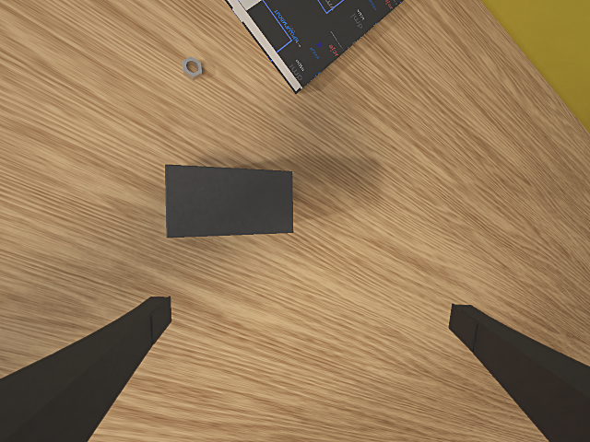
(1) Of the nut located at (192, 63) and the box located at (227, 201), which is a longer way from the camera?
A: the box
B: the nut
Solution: B
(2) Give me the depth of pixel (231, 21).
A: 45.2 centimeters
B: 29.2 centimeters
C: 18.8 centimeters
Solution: B
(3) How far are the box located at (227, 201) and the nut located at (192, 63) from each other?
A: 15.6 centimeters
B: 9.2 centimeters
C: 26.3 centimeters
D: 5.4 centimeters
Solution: A
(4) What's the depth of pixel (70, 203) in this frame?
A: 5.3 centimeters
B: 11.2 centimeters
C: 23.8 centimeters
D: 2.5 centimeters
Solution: C
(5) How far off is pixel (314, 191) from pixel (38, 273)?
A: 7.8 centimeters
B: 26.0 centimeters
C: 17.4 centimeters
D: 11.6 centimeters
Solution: B
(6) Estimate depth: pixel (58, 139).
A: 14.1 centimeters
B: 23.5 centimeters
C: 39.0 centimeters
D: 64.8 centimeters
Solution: B
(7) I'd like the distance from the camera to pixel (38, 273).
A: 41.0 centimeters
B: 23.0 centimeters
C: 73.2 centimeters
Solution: B
